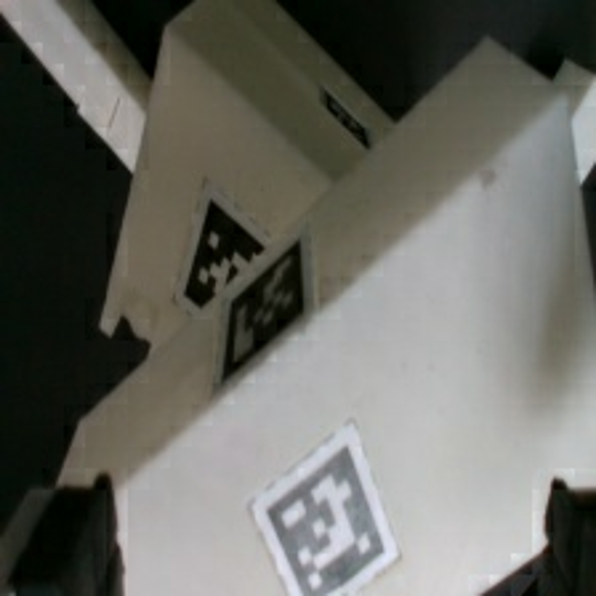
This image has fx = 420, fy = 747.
Operator: What distance separates pixel x=203, y=174 from the camera (inches)? A rough figure will do. Digits only.
Robot: 4
Operator: How far is it from pixel x=203, y=174 over to pixel x=121, y=30 (inches)? A rough figure will do. Digits only.
Robot: 6
Operator: 7 inches — is pixel x=504, y=81 closer than that to the camera?
Robot: Yes
